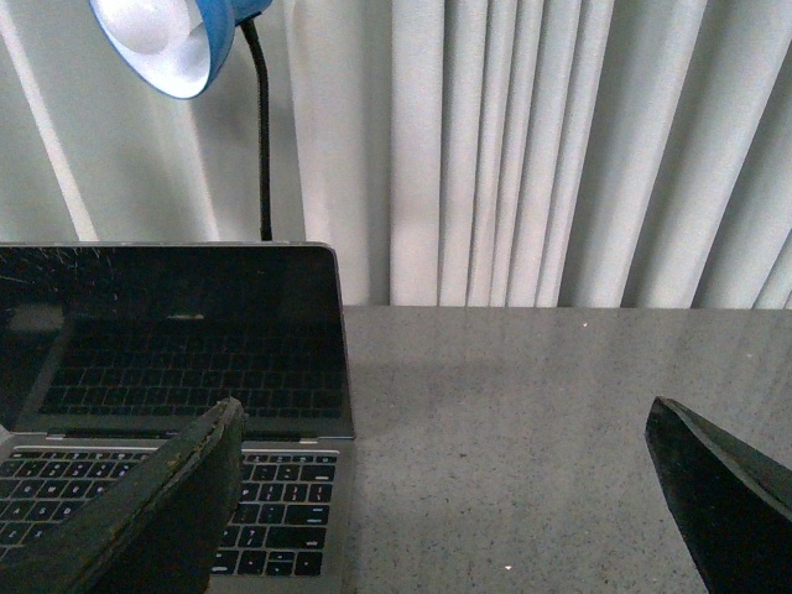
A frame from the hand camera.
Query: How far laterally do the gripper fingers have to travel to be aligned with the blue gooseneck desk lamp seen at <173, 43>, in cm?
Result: Left by 17.0 cm
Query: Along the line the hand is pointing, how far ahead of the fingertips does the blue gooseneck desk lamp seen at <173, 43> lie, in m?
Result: 0.322 m
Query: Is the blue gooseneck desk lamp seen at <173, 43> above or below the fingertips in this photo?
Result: Above
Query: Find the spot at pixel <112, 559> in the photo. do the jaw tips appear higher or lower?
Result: Higher
